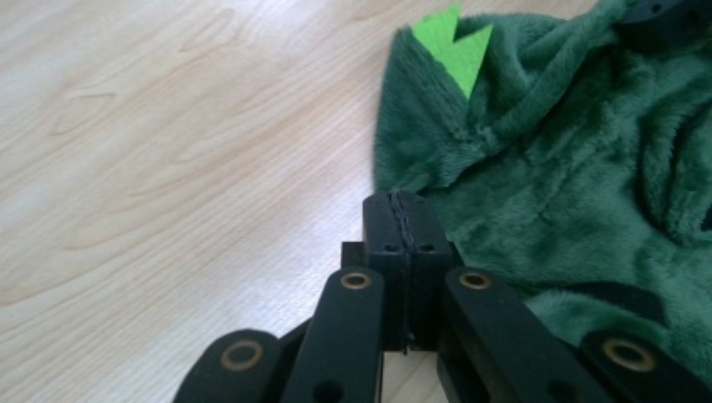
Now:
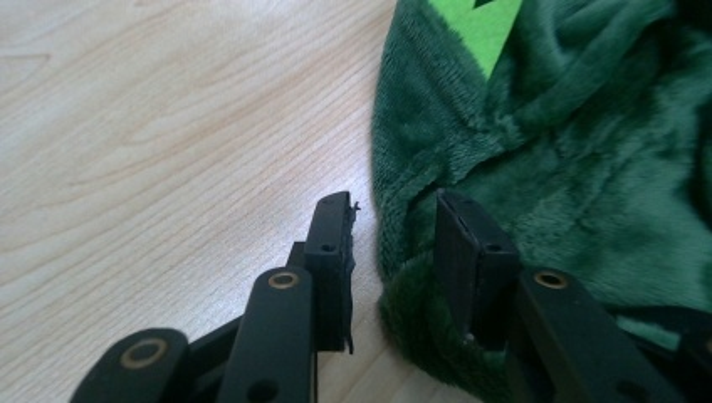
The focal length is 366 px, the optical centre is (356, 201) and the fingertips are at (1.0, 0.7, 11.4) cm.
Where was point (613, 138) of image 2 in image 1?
[570, 146]
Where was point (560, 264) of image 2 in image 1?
[523, 252]
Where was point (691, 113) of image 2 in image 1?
[633, 123]
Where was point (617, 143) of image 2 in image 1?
[572, 150]
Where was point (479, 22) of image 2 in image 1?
[458, 54]
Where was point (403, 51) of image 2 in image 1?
[399, 80]
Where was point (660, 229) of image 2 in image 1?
[605, 221]
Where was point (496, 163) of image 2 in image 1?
[475, 173]
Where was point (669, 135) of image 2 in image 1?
[615, 141]
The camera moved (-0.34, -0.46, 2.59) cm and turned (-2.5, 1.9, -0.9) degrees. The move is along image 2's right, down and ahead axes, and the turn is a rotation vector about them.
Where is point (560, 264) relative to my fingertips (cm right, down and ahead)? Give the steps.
Match in image 1: (523, 252)
Lens distortion: small
With the camera's turn undone = (523, 252) rotated by (2.5, -1.9, 0.9) degrees = (507, 238)
Parallax in x = 507 - 560 = -53 px
Pixels from centre = 507 - 356 = 151 px
Depth = (focal length * move right - pixels from centre * move ahead) / parallax = (366 * (-0.34) - 151 * 2.59) / (-53) = (-124.44 - 391.09) / (-53) = -515.53 / (-53) = 9.7 cm
Right of the camera = (x - centre x) * depth / focal length = (560 - 356) * 9.7 / 366 = 5.4 cm
Down from the camera = (y - centre y) * depth / focal length = (264 - 201) * 9.7 / 366 = 1.7 cm
Offset = (right, down, depth) - fingertips = (5.4, 1.7, 9.7) - (1.0, 0.7, 11.4) = (4.4, 1.0, -1.7) cm
Between the fingers? maybe
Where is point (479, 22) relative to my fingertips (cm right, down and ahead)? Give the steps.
Match in image 1: (458, 54)
Lens distortion: small
With the camera's turn undone = (458, 54) rotated by (2.5, -1.9, 0.9) degrees = (449, 38)
Parallax in x = 449 - 479 = -30 px
Pixels from centre = 449 - 356 = 93 px
Depth = (focal length * move right - pixels from centre * move ahead) / parallax = (366 * (-0.34) - 93 * 2.59) / (-30) = (-124.44 - 240.87) / (-30) = -365.31 / (-30) = 12.2 cm
Right of the camera = (x - centre x) * depth / focal length = (479 - 356) * 12.2 / 366 = 4.1 cm
Down from the camera = (y - centre y) * depth / focal length = (22 - 201) * 12.2 / 366 = -6.0 cm
Offset = (right, down, depth) - fingertips = (4.1, -6.0, 12.2) - (1.0, 0.7, 11.4) = (3.1, -6.7, 0.8) cm
Between the fingers? no
